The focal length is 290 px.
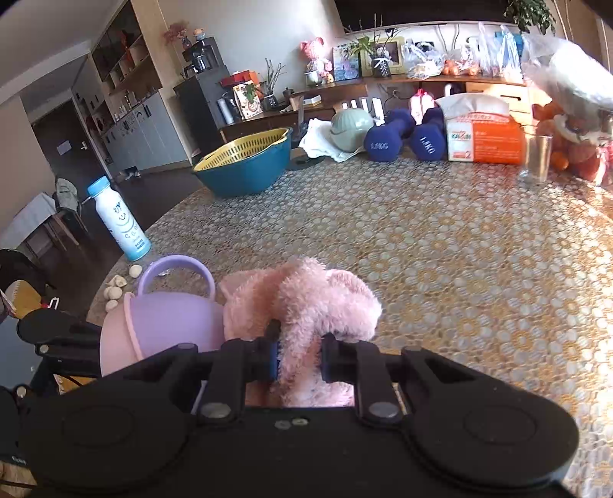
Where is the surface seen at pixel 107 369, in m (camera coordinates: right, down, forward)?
(-0.106, 0.059, 0.122)

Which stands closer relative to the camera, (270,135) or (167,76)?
(270,135)

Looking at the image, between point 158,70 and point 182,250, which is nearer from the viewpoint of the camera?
point 182,250

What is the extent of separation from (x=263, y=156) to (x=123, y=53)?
3.67m

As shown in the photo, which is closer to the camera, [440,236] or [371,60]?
[440,236]

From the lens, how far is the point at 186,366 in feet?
0.25

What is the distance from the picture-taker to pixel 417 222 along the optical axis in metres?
0.30

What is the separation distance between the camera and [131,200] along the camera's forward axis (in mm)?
2780

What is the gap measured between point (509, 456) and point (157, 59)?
11.088 ft

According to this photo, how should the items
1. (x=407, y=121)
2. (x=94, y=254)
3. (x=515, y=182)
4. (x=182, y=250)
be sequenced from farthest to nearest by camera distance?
(x=94, y=254) > (x=407, y=121) > (x=182, y=250) > (x=515, y=182)

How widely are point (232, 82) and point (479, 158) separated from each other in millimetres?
2357

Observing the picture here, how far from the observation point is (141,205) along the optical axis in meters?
2.46

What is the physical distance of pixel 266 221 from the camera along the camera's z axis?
40.2 centimetres

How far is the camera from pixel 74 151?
3323mm

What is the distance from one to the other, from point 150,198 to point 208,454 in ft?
9.72

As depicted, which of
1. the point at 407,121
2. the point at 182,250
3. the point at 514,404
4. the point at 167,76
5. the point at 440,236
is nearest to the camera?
the point at 514,404

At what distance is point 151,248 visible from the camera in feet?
1.52

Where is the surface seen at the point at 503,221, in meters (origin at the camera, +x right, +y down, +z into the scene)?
(0.226, -0.044, 0.260)

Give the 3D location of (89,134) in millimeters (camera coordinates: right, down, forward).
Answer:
(-3548, -2120, 3416)

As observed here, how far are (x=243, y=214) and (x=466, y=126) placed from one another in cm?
37.5

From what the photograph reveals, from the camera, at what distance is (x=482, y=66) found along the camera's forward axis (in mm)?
1065

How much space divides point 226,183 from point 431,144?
341 millimetres

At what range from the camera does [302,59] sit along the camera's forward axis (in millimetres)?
1784
